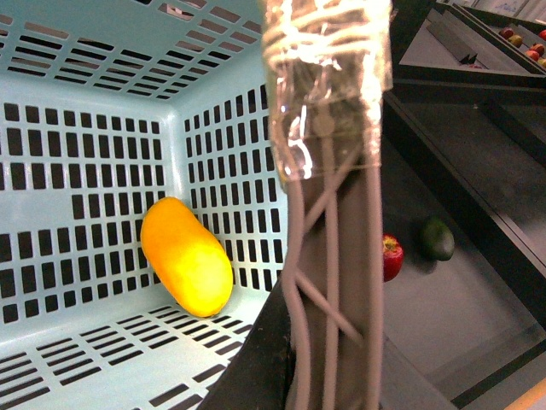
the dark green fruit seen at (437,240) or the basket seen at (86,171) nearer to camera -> The closer one is the basket.
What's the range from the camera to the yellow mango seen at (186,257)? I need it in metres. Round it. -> Close to 0.28 meters.
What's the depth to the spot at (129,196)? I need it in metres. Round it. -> About 0.31 meters from the camera.
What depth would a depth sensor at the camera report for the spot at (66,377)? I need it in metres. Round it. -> It's roughly 0.22 meters from the lens.
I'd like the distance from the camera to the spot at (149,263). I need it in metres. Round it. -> It's about 0.32 meters away.
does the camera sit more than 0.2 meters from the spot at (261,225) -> yes
